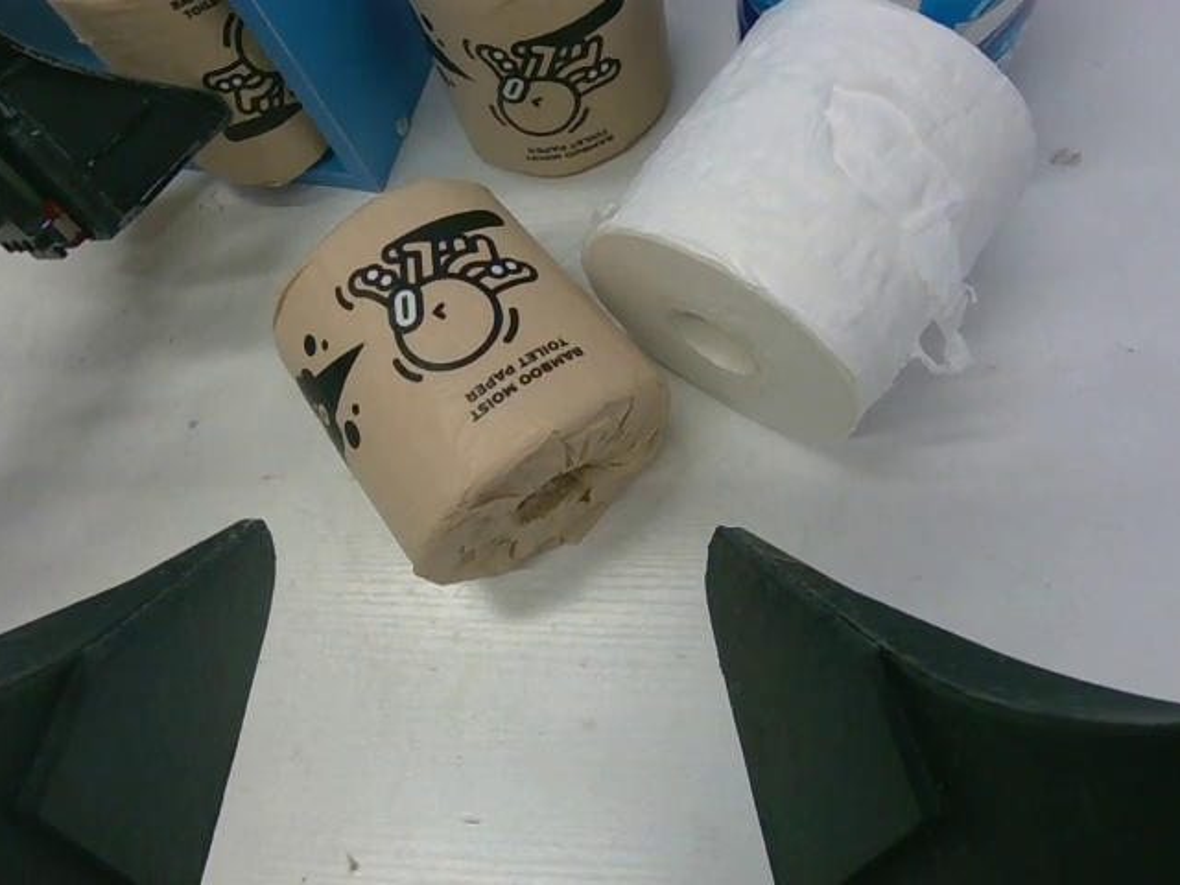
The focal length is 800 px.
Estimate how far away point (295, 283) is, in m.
0.281
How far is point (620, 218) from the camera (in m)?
0.250
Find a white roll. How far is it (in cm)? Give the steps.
Position in the image: (814, 205)
Edge pixels: (692, 107), (964, 316)
Size in the image = √((964 - 692)² + (316 - 107)²) = 343 px
Physical size ≈ 10.6 cm
Depth = focal length · physical size / size in the image = 800 · 10.6 / 343 = 24.7 cm
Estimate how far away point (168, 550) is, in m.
0.371
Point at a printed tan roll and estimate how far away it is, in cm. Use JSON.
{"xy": [467, 369], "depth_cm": 24.6}
